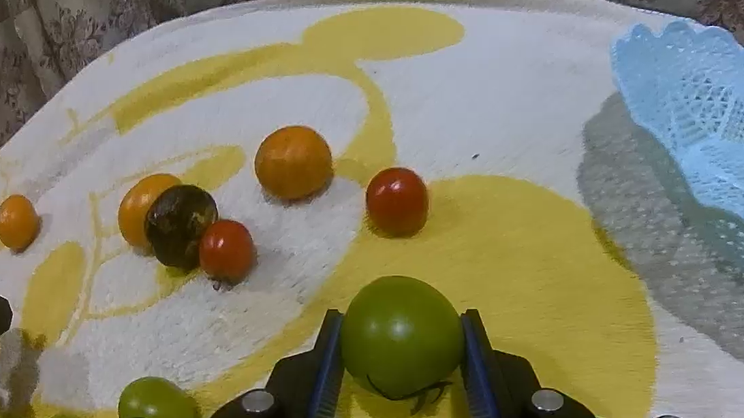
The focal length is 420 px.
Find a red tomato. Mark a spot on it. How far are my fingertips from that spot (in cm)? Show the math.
Where the fingertips would meet: pixel (402, 333), depth ~ 12.9 cm
Red tomato: pixel (397, 203), depth ~ 18.1 cm
Ahead = object depth - fingertip depth = 18.1 - 12.9 = 5.2 cm
Right of the fingertips ~ -0.2 cm
Down from the fingertips ~ -4.3 cm
Straight-line distance = sqrt(ahead**2 + right**2 + down**2) = sqrt(5.2**2 + (-0.2)**2 + (-4.3)**2) = 6.8 cm
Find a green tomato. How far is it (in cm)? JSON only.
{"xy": [401, 342], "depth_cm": 10.2}
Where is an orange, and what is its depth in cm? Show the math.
Position in the image: (291, 157)
Edges: (256, 175), (330, 150)
Size in pixels = sqrt((330 - 256)**2 + (175 - 150)**2) = 78 px
Real size ~ 4.0 cm
Depth = focal length * real size / size in pixels = 420 * 4.0 / 78 = 21.5 cm
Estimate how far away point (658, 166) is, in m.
0.130
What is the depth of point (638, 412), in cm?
11.9
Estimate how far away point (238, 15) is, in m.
0.414
